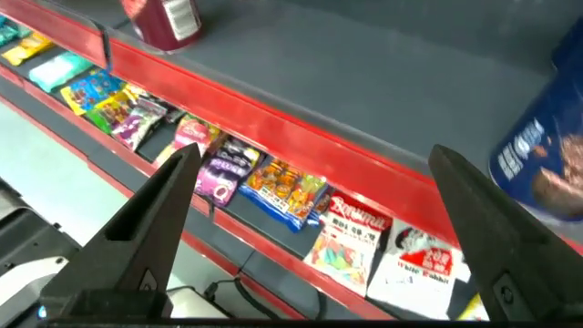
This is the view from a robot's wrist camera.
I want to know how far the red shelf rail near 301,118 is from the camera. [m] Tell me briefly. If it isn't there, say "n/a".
The distance between the lens and the red shelf rail near 301,118 is 0.238m.

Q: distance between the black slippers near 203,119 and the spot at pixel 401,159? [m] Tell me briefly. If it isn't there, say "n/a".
n/a

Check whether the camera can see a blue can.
Yep

